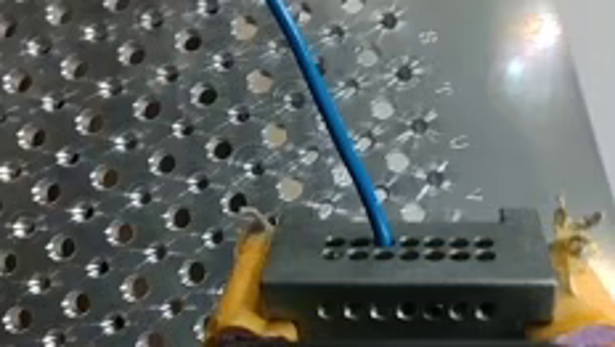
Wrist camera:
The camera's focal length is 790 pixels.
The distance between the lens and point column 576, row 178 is 28 centimeters.
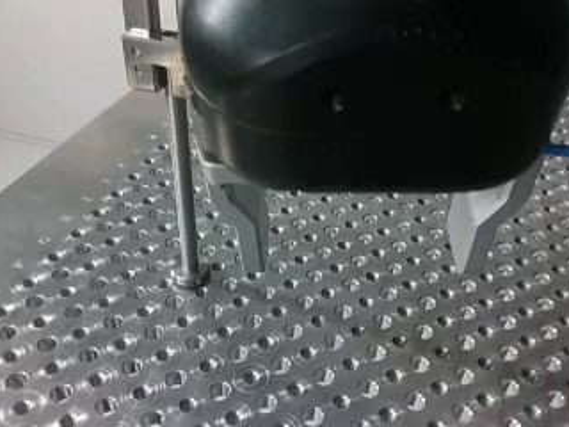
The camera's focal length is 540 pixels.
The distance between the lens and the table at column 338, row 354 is 24 centimeters.
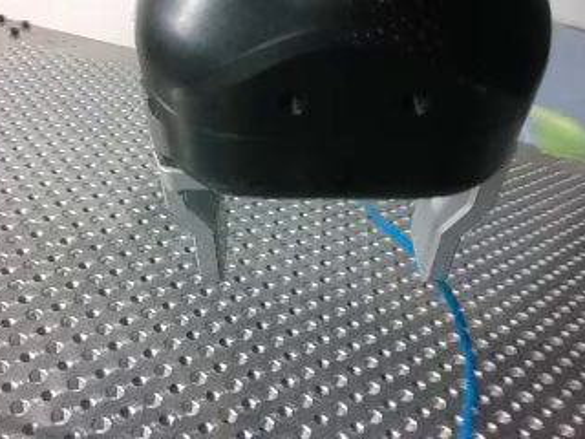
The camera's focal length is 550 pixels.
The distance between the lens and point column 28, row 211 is 39 centimeters.
